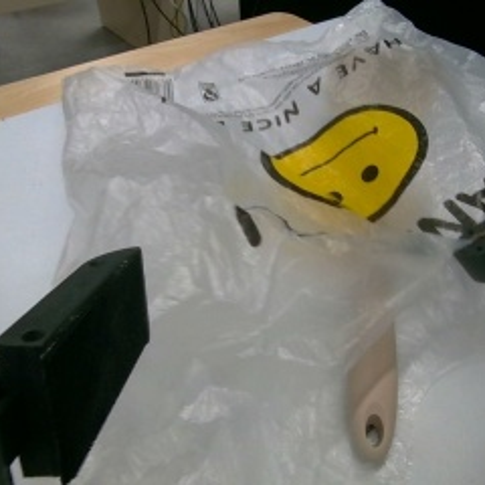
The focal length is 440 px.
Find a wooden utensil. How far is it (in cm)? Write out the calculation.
Pixel: (374, 399)
Opposite edges: (346, 394), (397, 394)
Span in pixels = 397 - 346 = 51 px
Physical span ≈ 2.4 cm
Depth = focal length × physical span / span in pixels = 440 × 2.4 / 51 = 20.7 cm
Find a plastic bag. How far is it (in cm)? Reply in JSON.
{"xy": [253, 251], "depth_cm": 26.4}
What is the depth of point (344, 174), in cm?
29.2
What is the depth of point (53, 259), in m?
0.254
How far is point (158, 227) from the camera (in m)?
0.275
